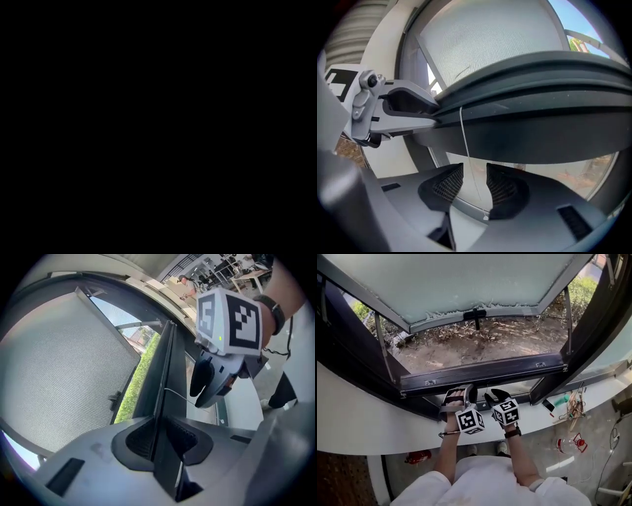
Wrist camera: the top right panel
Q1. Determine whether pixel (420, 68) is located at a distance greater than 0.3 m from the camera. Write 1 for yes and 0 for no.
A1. 1

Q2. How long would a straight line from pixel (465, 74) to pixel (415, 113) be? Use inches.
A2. Just about 17.2 in.

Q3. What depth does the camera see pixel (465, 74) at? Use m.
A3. It's 0.404 m away.

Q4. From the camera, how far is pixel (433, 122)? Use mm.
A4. About 106 mm.

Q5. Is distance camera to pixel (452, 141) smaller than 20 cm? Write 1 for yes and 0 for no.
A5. 1

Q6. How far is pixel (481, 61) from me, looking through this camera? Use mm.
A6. Estimated at 327 mm.

